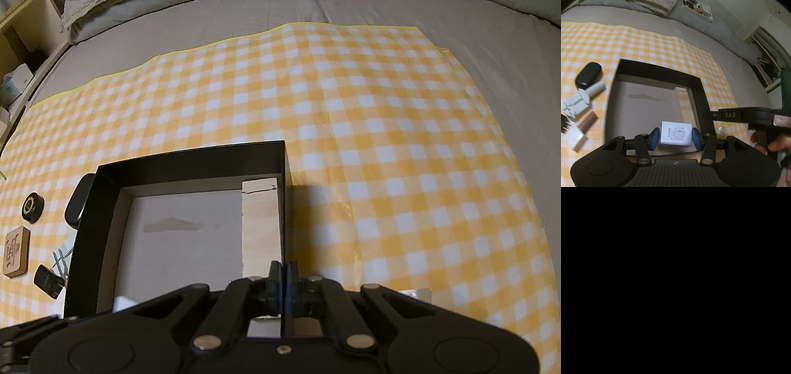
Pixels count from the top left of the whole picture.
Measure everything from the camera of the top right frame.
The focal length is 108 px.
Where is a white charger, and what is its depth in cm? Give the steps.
Position in the image: (676, 135)
Opposite edges: (675, 146), (677, 122)
Size in the image = sqrt((677 - 675)^2 + (146 - 122)^2) = 24 px
Actual size: about 3.3 cm
Distance = focal length * actual size / size in the image = 108 * 3.3 / 24 = 14.8 cm
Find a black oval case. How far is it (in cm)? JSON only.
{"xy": [588, 75], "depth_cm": 16.9}
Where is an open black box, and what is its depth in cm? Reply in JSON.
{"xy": [660, 71], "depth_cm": 23.1}
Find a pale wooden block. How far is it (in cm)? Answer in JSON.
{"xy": [683, 100], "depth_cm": 27.4}
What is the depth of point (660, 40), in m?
0.399
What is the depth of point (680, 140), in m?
0.133
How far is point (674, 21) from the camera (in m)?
0.626
